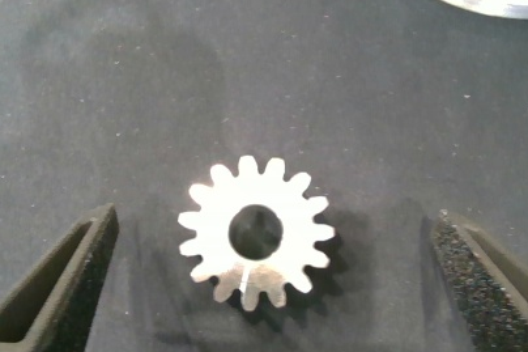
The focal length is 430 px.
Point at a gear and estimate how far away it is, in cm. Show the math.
Location: (262, 274)
Edge pixels: (186, 241), (322, 223)
Size in the image = sqrt((322 - 186)^2 + (241 - 223)^2) = 137 px
Physical size: about 3.7 cm
Distance = focal length * physical size / size in the image = 430 * 3.7 / 137 = 11.6 cm
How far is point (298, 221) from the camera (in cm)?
11.4
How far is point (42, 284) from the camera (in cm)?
9.4
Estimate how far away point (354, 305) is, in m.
0.14
